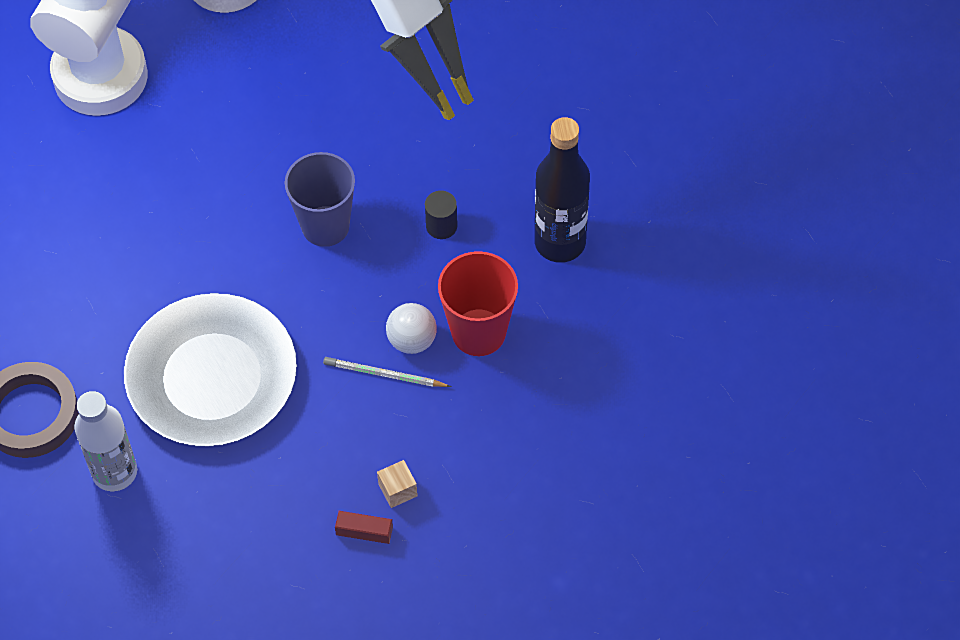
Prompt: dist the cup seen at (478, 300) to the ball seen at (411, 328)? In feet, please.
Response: Around 0.3 feet.

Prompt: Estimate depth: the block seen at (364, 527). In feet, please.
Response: Around 8.0 feet.

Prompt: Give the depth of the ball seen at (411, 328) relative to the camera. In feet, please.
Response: Around 8.3 feet.

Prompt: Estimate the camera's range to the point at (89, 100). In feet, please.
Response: Around 8.9 feet.

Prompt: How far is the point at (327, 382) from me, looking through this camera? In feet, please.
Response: Around 8.4 feet.

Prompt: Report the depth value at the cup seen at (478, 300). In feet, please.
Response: Around 8.5 feet.

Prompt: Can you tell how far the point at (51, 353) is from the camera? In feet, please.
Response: Around 8.5 feet.

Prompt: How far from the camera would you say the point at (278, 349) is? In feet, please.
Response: Around 8.4 feet.

